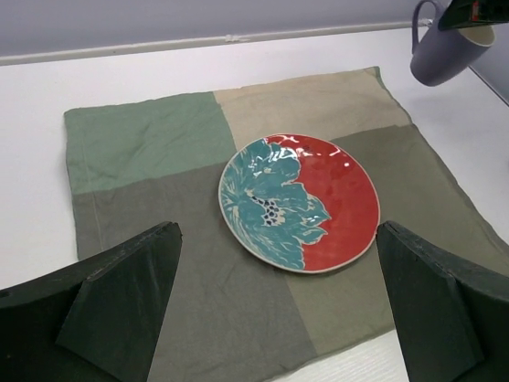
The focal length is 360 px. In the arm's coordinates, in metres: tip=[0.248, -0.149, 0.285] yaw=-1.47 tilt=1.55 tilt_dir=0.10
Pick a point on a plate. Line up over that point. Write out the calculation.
Plate: at (300, 202)
Where the gripper would land: (236, 363)
Gap right in the picture ≈ 0.066 m
Gap up in the picture ≈ 0.200 m
Picture right, in the arm's axes = (cos(yaw), sin(yaw)) = (cos(-1.47), sin(-1.47)) = (0.101, -0.995)
Picture up, in the arm's axes = (-sin(yaw), cos(yaw)) = (0.995, 0.101)
Move = gap right * picture right + gap up * picture up = 0.066 * (0.101, -0.995) + 0.200 * (0.995, 0.101) = (0.206, -0.045) m
Target = tip + move = (0.248, -0.149) + (0.206, -0.045) = (0.454, -0.194) m
Length of the move = sqrt(0.206^2 + (-0.045)^2) = 0.211 m
Lined up before moving (within 0.02 m)? 0.211 >= 0.02, so no
